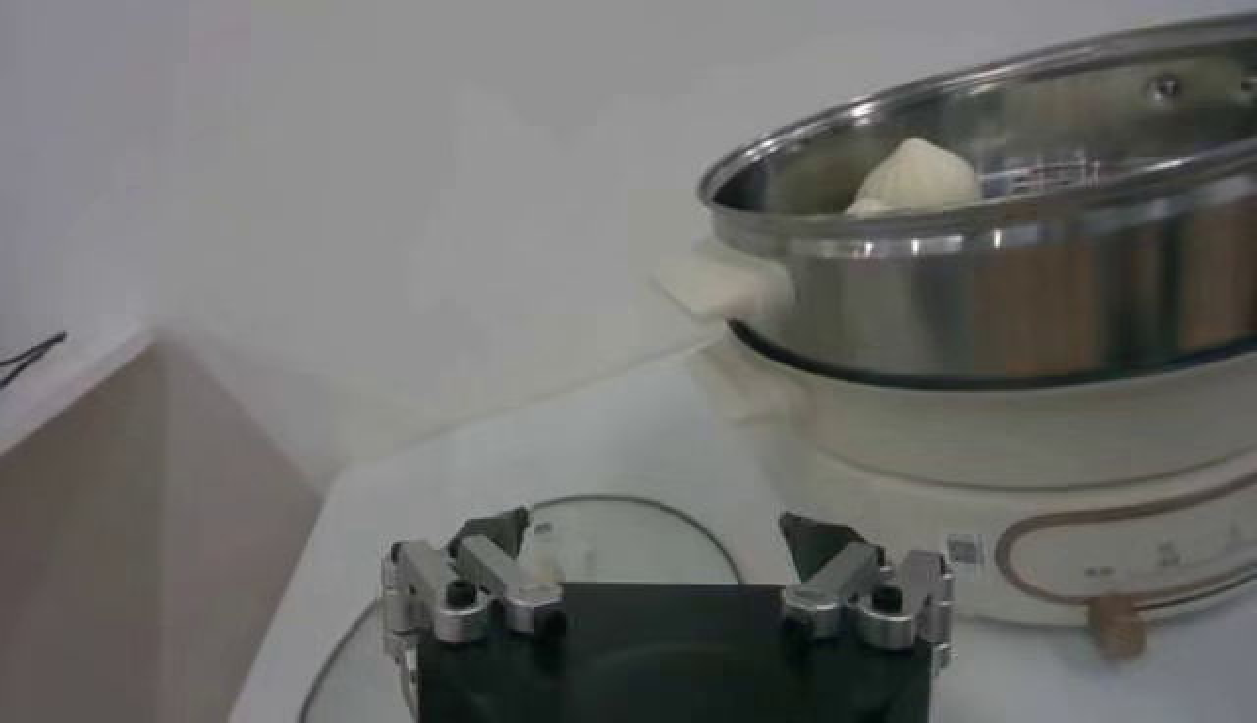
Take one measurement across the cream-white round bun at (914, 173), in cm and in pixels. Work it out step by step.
Real span ≈ 6.1 cm
Edges: (869, 173), (975, 173)
Span in the image = 975 - 869 = 106 px
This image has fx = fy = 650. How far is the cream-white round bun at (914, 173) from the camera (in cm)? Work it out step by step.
Distance from the camera = focal length × real span / span in the image = 650 × 6.1 / 106 = 37.4 cm
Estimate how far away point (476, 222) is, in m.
0.603
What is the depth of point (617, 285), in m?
0.650
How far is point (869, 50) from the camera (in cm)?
59.9
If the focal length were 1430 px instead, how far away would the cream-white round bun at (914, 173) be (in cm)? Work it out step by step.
Distance from the camera = focal length × real span / span in the image = 1430 × 6.1 / 106 = 82.3 cm
